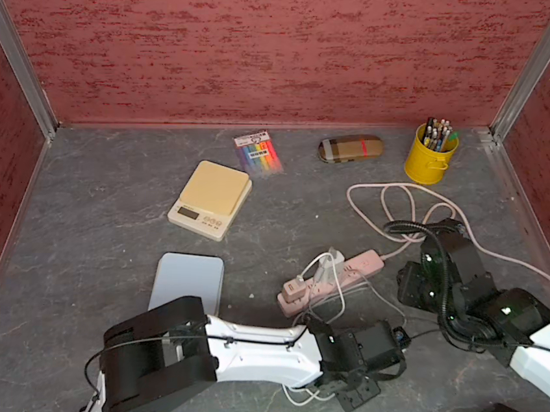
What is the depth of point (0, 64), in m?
1.048
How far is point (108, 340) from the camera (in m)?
0.510
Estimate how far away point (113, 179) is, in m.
1.126
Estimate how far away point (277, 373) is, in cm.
56.1
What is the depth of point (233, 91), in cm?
117.9
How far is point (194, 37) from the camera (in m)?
1.053
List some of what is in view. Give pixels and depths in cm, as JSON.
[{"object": "yellow pen cup", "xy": [434, 141], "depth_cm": 100.1}, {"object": "brown pencil case", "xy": [335, 148], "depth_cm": 114.8}, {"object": "colourful highlighter pack", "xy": [258, 153], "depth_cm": 115.7}]
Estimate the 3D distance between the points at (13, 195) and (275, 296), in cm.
66.3
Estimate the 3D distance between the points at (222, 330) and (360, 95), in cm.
82.2
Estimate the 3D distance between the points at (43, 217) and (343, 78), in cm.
77.1
